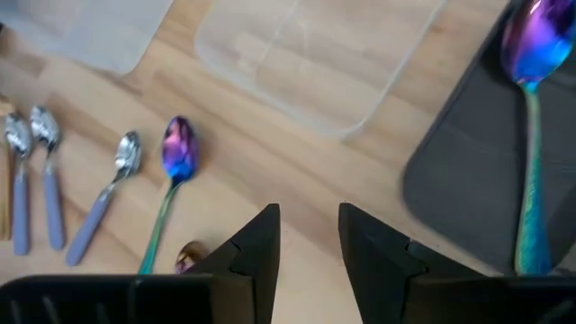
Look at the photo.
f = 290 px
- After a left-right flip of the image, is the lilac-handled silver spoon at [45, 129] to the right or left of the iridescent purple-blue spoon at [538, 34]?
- Right.
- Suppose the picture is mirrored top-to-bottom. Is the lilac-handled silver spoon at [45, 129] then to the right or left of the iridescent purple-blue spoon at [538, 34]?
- Left.
